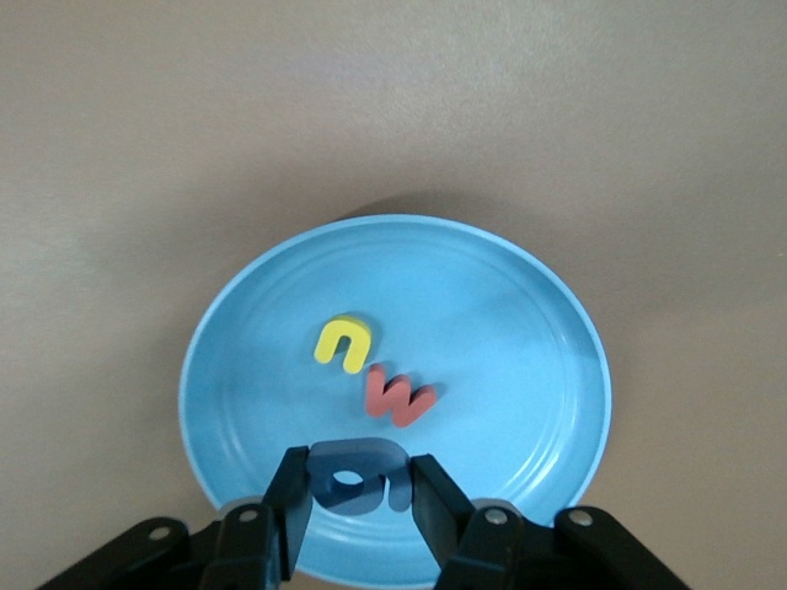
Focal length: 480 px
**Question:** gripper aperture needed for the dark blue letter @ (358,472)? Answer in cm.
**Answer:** That'd be about 3.0 cm.

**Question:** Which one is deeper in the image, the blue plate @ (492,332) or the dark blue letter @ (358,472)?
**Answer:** It would be the blue plate.

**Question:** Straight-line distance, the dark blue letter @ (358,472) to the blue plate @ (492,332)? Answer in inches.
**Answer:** Estimated: 4.3 in.

